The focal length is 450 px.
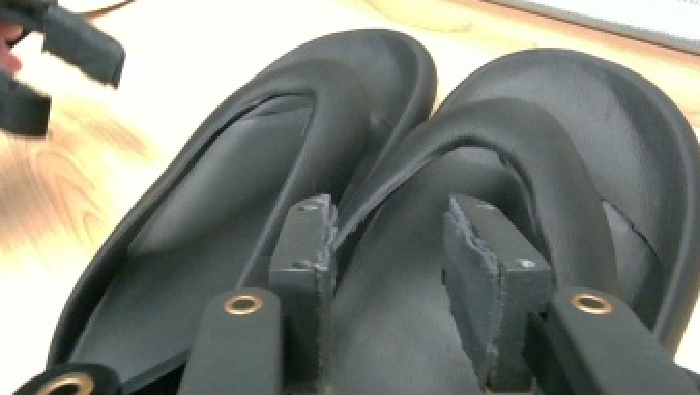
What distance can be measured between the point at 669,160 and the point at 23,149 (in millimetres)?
390

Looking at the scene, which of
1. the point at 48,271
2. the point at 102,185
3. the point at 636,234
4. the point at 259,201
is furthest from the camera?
the point at 102,185

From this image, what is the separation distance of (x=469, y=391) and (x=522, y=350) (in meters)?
0.075

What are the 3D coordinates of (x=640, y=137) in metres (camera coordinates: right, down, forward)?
(0.109, -0.022, 0.167)

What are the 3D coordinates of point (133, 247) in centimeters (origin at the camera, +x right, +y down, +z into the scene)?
(-9.7, 2.2, 20.1)

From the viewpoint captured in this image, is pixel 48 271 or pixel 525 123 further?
pixel 48 271

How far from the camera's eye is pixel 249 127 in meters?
0.212

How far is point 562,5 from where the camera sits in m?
0.234

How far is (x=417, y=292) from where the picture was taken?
0.165 meters

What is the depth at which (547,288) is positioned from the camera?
0.072 m

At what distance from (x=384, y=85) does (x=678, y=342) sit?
0.157 metres

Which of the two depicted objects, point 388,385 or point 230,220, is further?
point 230,220

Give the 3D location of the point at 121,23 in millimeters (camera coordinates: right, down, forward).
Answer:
(-193, -147, 383)

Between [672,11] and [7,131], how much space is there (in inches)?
11.59

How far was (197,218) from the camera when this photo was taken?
198mm

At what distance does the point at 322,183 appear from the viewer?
0.168 metres

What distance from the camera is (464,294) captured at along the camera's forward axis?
0.086 metres

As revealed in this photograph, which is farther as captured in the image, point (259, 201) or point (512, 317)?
point (259, 201)

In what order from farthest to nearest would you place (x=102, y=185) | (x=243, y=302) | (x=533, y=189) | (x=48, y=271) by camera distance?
(x=102, y=185) → (x=48, y=271) → (x=533, y=189) → (x=243, y=302)

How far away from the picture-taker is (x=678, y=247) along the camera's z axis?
14.3 cm

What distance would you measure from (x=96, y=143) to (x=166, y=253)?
15.5 cm

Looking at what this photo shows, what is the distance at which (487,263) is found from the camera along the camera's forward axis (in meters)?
0.077

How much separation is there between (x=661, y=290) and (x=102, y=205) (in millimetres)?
280
